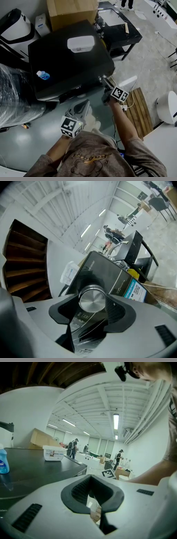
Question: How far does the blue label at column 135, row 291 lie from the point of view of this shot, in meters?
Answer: 0.11 metres

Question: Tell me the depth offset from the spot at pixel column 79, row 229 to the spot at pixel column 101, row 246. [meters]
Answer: 3.14 metres

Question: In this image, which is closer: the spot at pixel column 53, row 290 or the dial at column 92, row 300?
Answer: The dial at column 92, row 300

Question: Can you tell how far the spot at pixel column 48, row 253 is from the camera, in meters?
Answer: 1.45 metres

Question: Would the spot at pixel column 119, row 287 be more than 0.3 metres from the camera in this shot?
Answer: No

